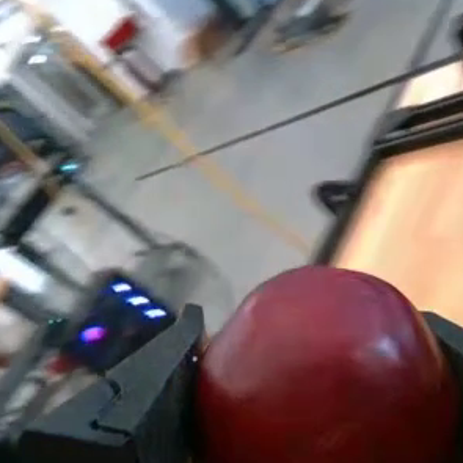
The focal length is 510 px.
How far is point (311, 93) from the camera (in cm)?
371.1
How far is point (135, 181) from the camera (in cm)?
502.4
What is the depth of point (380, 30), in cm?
358.5
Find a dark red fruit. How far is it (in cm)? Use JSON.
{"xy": [324, 386], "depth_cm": 7.5}
